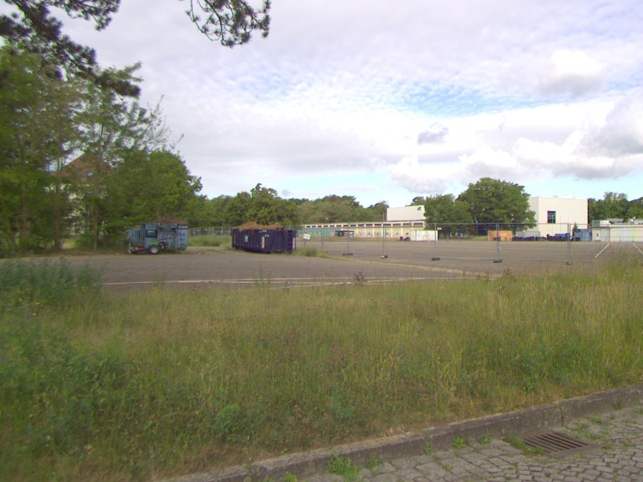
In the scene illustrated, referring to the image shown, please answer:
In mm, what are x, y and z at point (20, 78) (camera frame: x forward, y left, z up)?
(26705, 14378, 7537)

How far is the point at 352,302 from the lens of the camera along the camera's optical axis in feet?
26.2

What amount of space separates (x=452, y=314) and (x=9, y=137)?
24.2m

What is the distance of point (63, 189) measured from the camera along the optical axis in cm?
3271

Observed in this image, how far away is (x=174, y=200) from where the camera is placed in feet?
252

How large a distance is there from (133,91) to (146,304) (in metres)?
6.79

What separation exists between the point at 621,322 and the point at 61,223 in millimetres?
28260

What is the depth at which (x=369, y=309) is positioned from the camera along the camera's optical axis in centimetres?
778

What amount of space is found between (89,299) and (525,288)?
22.2 ft

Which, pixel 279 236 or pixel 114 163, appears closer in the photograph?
pixel 114 163

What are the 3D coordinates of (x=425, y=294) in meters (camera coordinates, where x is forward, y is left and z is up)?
(8.41, -1.68, -0.83)

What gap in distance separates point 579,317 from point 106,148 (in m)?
25.5

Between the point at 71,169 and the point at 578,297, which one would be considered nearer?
the point at 578,297

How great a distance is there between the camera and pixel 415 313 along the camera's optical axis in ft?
25.3

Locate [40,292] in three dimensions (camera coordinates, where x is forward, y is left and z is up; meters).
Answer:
(7.18, 3.57, -0.62)

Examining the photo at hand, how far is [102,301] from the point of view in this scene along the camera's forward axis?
833 centimetres

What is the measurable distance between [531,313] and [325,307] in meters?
3.02

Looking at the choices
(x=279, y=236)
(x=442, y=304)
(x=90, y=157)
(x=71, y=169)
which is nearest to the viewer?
(x=442, y=304)

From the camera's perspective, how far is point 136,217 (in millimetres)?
29412

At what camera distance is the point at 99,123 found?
91.7 feet

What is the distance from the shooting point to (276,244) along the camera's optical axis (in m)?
35.4

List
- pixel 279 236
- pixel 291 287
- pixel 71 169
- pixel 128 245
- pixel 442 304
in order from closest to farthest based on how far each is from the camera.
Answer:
pixel 442 304 → pixel 291 287 → pixel 71 169 → pixel 128 245 → pixel 279 236

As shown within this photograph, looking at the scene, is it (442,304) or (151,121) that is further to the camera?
(151,121)
